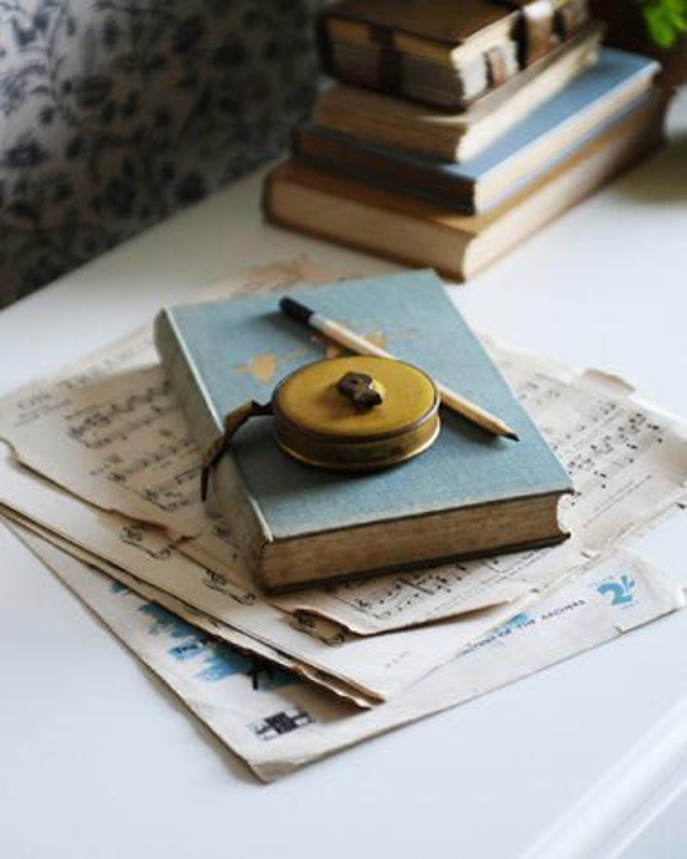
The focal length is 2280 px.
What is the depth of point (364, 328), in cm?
104.5
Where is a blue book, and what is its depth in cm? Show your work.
Location: (376, 503)
Edges: (159, 351), (557, 521)
Apparent size = √((557 - 159)² + (521 - 351)²) = 433 px
Actual size ≈ 17.8 cm
Distance from the camera = focal length · actual size / apparent size = 2280 · 17.8 / 433 = 93.7 cm
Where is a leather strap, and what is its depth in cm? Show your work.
Location: (228, 436)
Edges: (201, 498), (254, 400)
Apparent size = √((254 - 201)² + (498 - 400)²) = 111 px
Actual size ≈ 4.6 cm
Distance from the camera = focal length · actual size / apparent size = 2280 · 4.6 / 111 = 94.5 cm
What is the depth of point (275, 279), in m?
1.160
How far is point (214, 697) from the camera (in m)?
0.879
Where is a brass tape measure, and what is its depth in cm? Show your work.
Location: (346, 415)
Edges: (212, 445), (438, 402)
Apparent size = √((438 - 212)² + (445 - 402)²) = 230 px
Actual size ≈ 9.4 cm
Distance from the camera = focal length · actual size / apparent size = 2280 · 9.4 / 230 = 93.2 cm
